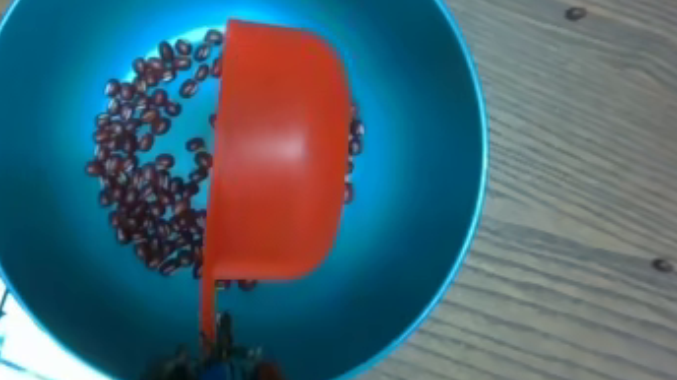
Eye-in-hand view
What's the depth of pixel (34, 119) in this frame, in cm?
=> 22.2 centimeters
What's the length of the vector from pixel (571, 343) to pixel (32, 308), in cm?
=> 24.6 centimeters
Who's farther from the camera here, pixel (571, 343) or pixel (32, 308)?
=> pixel (571, 343)
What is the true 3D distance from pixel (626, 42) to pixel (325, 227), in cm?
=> 24.8 centimeters
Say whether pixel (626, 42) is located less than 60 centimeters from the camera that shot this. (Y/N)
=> Y
